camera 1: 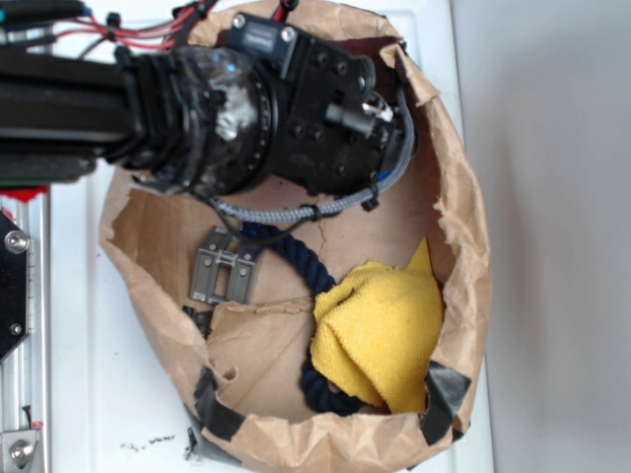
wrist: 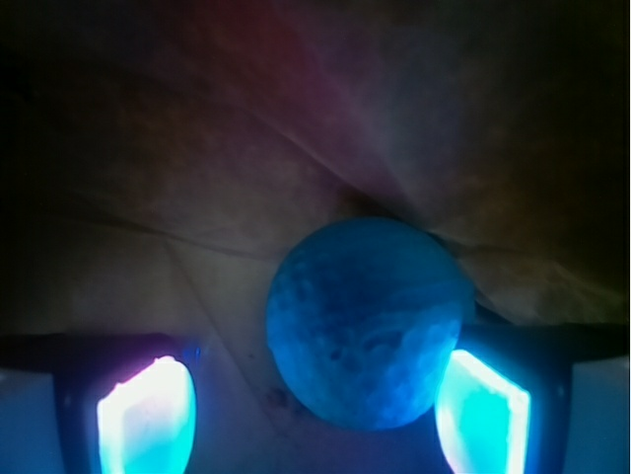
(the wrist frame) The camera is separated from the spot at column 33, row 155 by three inches.
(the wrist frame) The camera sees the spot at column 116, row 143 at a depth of three inches.
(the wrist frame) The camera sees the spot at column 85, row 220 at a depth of three inches.
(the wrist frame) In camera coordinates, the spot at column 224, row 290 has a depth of three inches.
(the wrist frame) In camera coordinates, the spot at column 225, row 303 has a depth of three inches.
